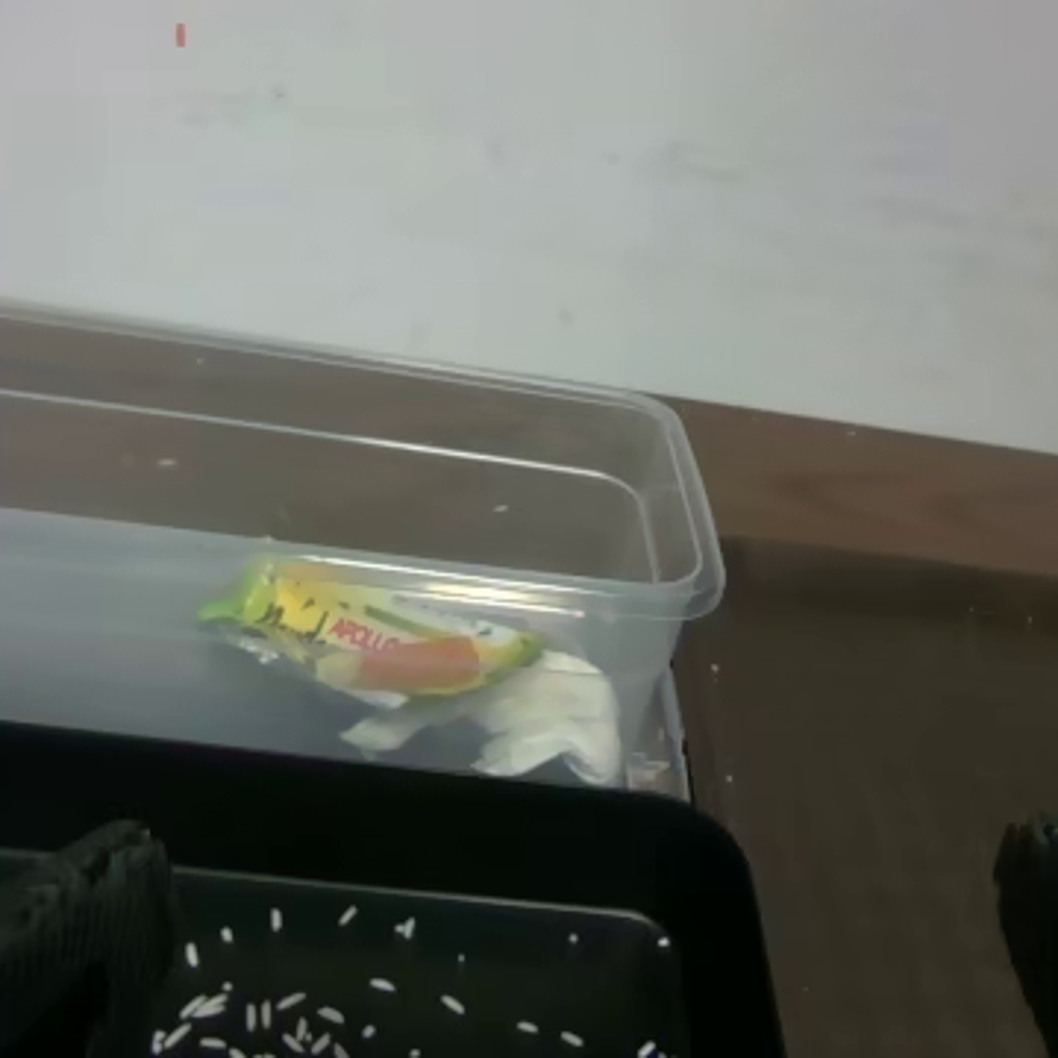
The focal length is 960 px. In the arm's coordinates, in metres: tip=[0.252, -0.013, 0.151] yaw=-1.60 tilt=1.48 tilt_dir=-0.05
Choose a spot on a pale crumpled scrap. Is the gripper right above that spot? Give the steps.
Pale crumpled scrap: pixel (551, 709)
Where the gripper would land: below the picture
Offset right in the picture ≈ 0.014 m
Offset up in the picture ≈ 0.150 m
Picture right, in the arm's axes = (cos(yaw), sin(yaw)) = (cos(-1.60), sin(-1.60)) = (-0.029, -1.000)
Picture up, in the arm's axes = (-sin(yaw), cos(yaw)) = (1.000, -0.029)
Move = offset right × picture right + offset up × picture up = 0.014 × (-0.029, -1.000) + 0.150 × (1.000, -0.029) = (0.150, -0.018) m
Target = tip + move = (0.252, -0.013) + (0.150, -0.018) = (0.402, -0.031) m
Length of the move = √(0.150² + (-0.018)²) = 0.151 m
Lined up (within 0.02 m)? 0.151 ≥ 0.02, so no
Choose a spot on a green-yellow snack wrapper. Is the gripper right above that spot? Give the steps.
Green-yellow snack wrapper: pixel (368, 624)
Where the gripper would land: below the picture
Offset right in the picture ≈ -0.040 m
Offset up in the picture ≈ 0.142 m
Picture right, in the arm's axes = (cos(yaw), sin(yaw)) = (cos(-1.60), sin(-1.60)) = (-0.029, -1.000)
Picture up, in the arm's axes = (-sin(yaw), cos(yaw)) = (1.000, -0.029)
Move = offset right × picture right + offset up × picture up = -0.040 × (-0.029, -1.000) + 0.142 × (1.000, -0.029) = (0.143, 0.036) m
Target = tip + move = (0.252, -0.013) + (0.143, 0.036) = (0.395, 0.023) m
Length of the move = √(0.143² + 0.036²) = 0.147 m
Lined up (within 0.02 m)? 0.147 ≥ 0.02, so no
